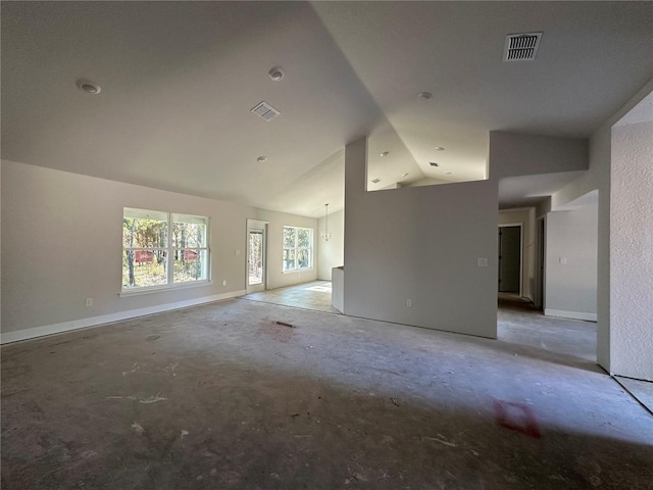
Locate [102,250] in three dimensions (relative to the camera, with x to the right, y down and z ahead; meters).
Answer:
(-3.70, 0.09, 4.52)

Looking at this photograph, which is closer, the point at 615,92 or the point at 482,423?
the point at 482,423

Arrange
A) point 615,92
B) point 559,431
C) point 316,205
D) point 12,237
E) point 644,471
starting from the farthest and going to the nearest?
1. point 316,205
2. point 12,237
3. point 615,92
4. point 559,431
5. point 644,471

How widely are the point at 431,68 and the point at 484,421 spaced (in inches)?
129

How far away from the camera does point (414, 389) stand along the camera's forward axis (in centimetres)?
259

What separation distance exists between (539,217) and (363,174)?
434 cm

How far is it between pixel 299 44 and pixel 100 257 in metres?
4.45

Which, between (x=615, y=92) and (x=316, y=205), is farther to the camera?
(x=316, y=205)

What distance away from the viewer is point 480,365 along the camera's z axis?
312cm

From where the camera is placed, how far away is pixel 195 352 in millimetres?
3393

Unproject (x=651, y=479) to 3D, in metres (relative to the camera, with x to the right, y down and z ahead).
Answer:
(1.91, 1.38, 1.61)

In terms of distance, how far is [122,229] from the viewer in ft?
15.7

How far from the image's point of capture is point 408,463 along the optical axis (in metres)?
1.70

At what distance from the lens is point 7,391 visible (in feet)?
8.07

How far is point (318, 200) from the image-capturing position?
8617 mm

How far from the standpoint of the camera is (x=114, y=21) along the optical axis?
2240 millimetres

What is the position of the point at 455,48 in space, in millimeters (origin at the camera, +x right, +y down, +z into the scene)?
(1173, -1785, 2484)

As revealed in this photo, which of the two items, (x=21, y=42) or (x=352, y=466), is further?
(x=21, y=42)

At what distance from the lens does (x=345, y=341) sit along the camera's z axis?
3873 mm

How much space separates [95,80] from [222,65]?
4.14 feet

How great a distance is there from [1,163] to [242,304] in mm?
4223

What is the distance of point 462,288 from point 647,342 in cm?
192

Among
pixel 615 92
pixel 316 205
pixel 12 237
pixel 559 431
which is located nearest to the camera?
pixel 559 431
